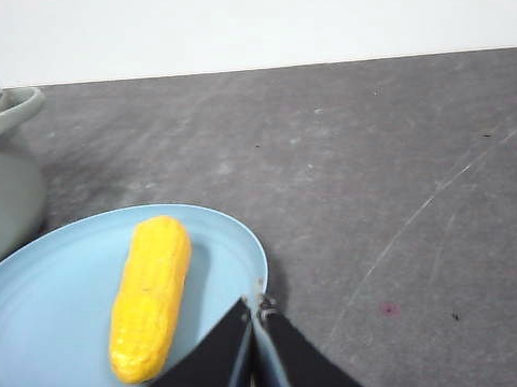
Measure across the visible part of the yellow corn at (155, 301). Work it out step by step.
Physical size ≈ 3.6 cm
Edge pixels: (118, 293), (179, 306)
Size in the image = √((179 − 118)² + (306 − 293)²) = 62 px
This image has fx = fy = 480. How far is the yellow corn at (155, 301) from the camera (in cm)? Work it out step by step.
Depth = focal length × physical size ÷ size in the image = 480 × 3.6 ÷ 62 = 27.9 cm
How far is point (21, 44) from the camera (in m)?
0.81
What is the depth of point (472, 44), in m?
0.68
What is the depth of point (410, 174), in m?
0.42
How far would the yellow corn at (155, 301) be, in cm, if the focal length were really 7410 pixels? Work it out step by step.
Depth = focal length × physical size ÷ size in the image = 7410 × 3.6 ÷ 62 = 430.3 cm
